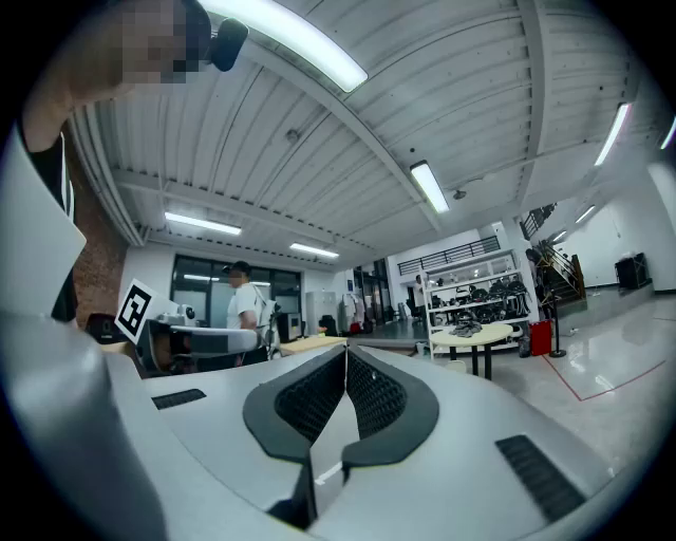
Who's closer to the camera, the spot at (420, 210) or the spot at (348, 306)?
The spot at (420, 210)
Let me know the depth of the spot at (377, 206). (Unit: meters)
Approx. 2.61 metres
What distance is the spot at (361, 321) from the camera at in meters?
Approx. 5.88 metres
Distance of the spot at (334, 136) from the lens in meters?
Approx. 1.34 metres
